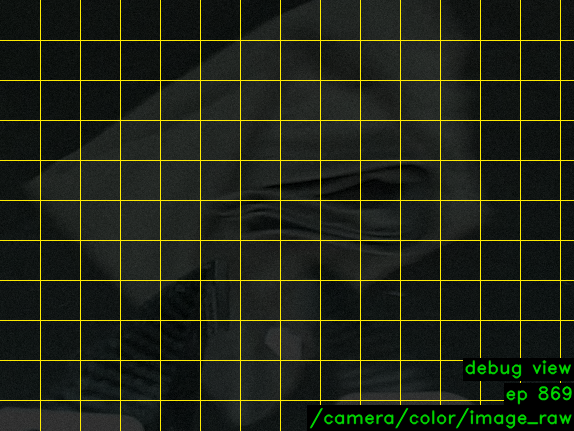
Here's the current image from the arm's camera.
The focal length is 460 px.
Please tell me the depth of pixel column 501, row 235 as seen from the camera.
about 22.2 centimeters
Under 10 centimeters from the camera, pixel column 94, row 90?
no
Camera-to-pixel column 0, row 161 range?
about 19.7 centimeters
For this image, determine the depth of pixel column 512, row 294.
about 23.5 centimeters
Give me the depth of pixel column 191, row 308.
about 10.9 centimeters
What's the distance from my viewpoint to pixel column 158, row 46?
about 17.9 centimeters
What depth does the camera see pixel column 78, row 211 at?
about 20.2 centimeters
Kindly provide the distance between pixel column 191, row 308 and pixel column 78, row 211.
about 11.9 centimeters
